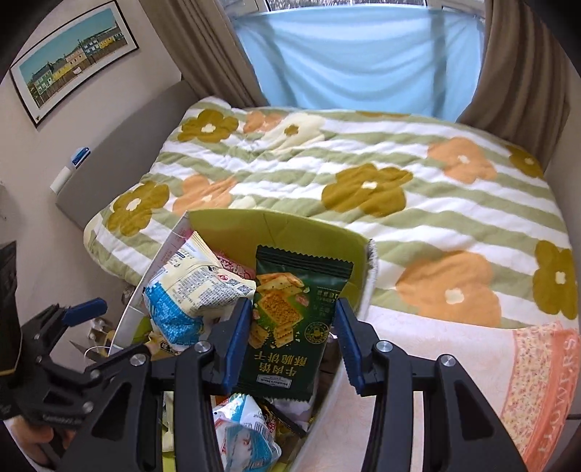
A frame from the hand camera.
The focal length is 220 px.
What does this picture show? A black gripper is holding a dark green packet over an open bin of packaged items, next to a bed with a floral striped cover.
How far into the scene is the dark green cracker pack at <291, 320>, counting from the camera? 11.2 cm
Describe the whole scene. In a bedroom, black gripper fingers hold a dark green packet above a bin with an olive-coloured inside that contains other colourful packages. Behind it is a bed with a striped cover patterned with orange and brown flowers. A light blue cloth hangs between brown curtains at the back, and a framed picture is on the wall at the left.
